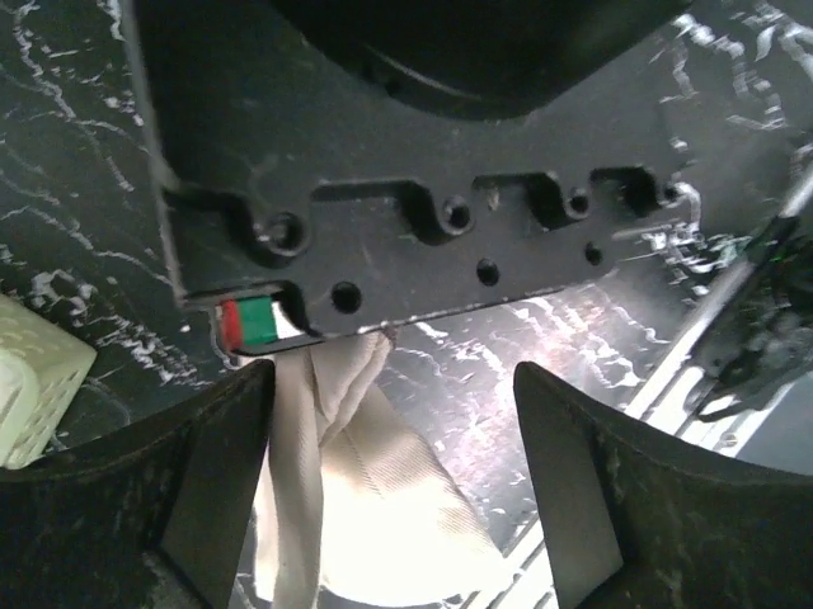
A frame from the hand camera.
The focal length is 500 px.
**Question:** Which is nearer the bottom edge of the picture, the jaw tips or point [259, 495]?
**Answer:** Point [259, 495] is closer to the bottom edge than the jaw tips.

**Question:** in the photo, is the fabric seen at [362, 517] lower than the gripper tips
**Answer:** Yes.

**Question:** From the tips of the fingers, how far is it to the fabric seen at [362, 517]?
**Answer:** My estimate: 0.049 meters.

